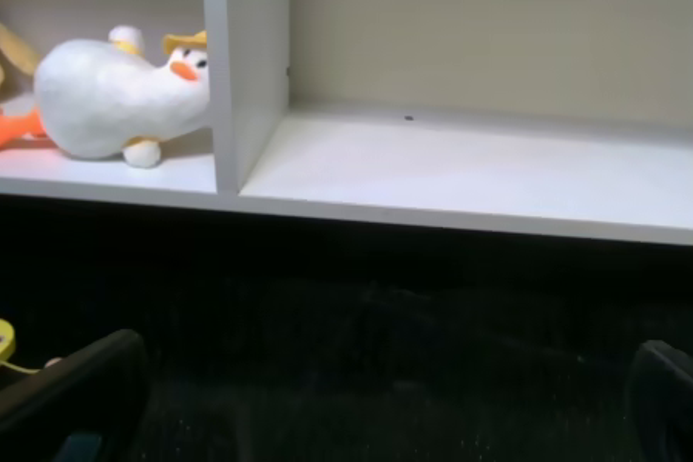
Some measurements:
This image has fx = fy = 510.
Operator: How far in front of the end effector tip, along its axis, is the white soft duck near column 116, row 104?
a: 42.3 centimetres
b: 24.3 centimetres
c: 13.9 centimetres
d: 8.0 centimetres
Robot: b: 24.3 centimetres
Operator: The white soft duck near column 116, row 104, left of the hand or right of it?
a: right
b: left
Robot: b: left
